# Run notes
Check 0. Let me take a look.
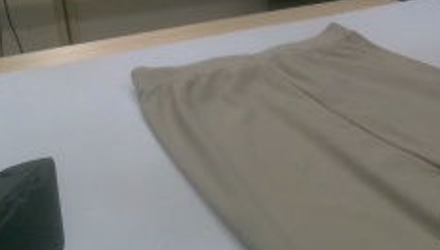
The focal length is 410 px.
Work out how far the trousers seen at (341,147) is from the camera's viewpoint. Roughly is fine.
0.30 metres.
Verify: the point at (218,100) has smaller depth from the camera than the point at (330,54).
Yes.
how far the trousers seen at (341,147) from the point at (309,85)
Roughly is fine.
0.10 metres.
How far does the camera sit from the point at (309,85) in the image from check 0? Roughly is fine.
0.38 metres.
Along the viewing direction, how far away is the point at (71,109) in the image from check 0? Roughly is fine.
0.34 metres.
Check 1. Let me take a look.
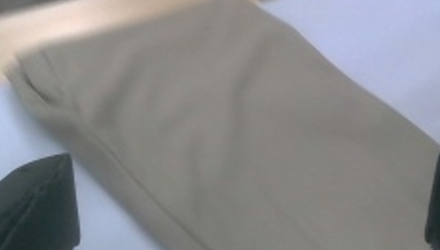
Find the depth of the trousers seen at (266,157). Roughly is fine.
0.25 metres.
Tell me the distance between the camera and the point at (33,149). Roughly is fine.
0.23 metres.
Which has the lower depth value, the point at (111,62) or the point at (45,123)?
The point at (45,123).
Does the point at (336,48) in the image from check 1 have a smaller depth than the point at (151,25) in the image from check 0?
Yes.
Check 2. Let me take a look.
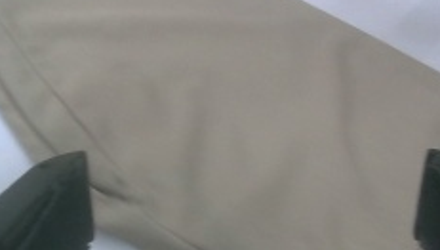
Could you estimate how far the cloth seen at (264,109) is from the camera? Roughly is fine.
0.21 metres.
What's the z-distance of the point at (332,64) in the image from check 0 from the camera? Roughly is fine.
0.43 metres.
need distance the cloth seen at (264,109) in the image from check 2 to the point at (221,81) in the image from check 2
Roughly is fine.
0.03 metres.
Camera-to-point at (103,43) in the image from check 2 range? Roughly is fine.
0.24 metres.
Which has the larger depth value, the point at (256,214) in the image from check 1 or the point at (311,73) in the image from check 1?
The point at (311,73) in the image from check 1.
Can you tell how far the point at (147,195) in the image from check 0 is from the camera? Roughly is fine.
0.25 metres.
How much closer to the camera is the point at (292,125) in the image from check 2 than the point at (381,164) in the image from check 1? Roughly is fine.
0.05 metres.
